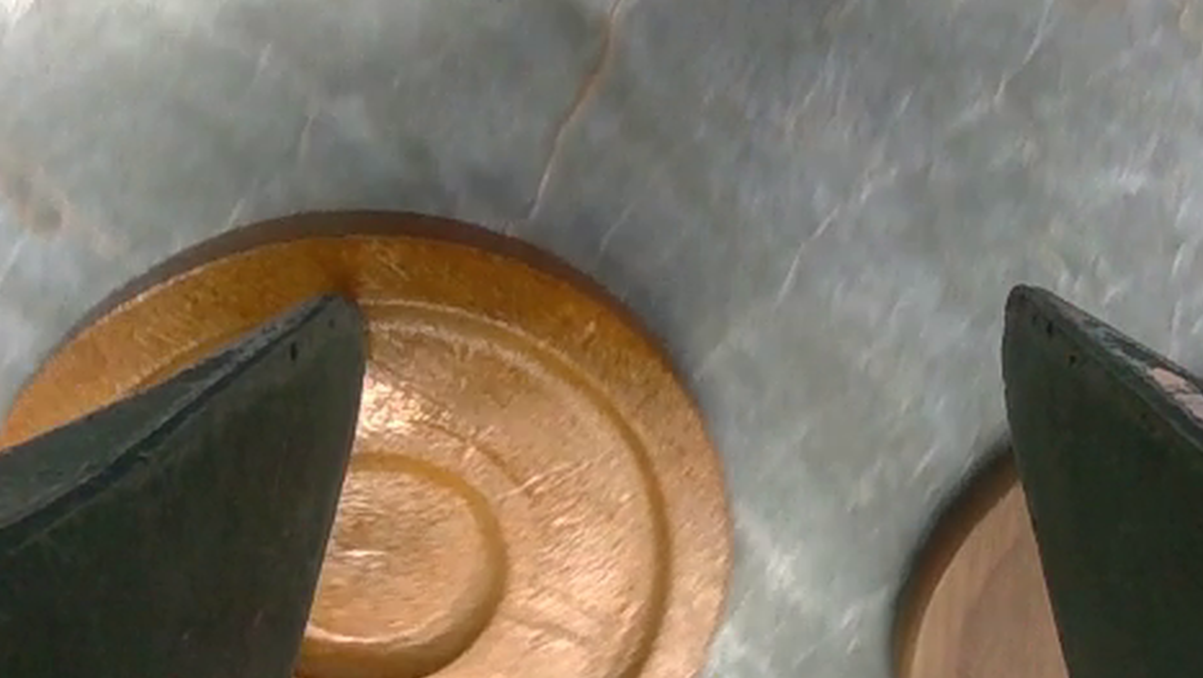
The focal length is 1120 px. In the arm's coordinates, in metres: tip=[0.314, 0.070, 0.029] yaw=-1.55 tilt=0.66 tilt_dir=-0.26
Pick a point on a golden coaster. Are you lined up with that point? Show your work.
Golden coaster: at (459, 514)
Going straight down, the gripper lands at: (647, 272)
Error right in the image: about -0.030 m
Error up in the image: about -0.033 m
Image right, in the arm's axes = (cos(yaw), sin(yaw)) = (cos(-1.55), sin(-1.55)) = (0.021, -1.000)
Image up, in the arm's axes = (-sin(yaw), cos(yaw)) = (1.000, 0.021)
Move = error right * image right + error up * image up = -0.030 * (0.021, -1.000) + (-0.033) * (1.000, 0.021) = (-0.034, 0.029) m
New position = tip + move = (0.314, 0.070) + (-0.034, 0.029) = (0.280, 0.099) m
Length of the move = sqrt((-0.034)^2 + 0.029^2) = 0.045 m
Lined up (within 0.02 m)? 0.045 >= 0.02, so no
